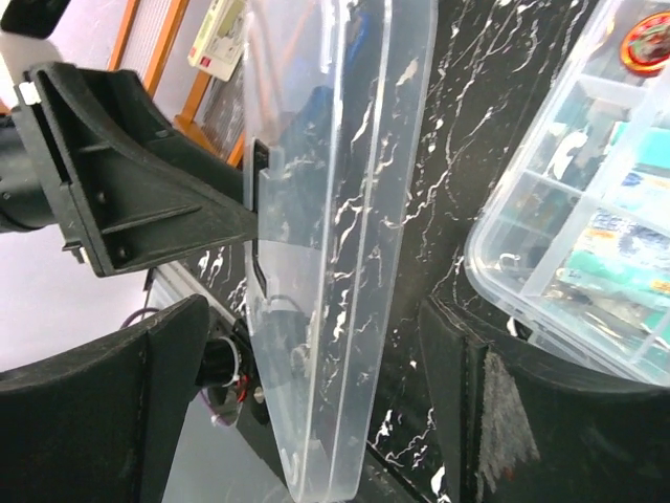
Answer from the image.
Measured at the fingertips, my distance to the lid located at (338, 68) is 8 cm.
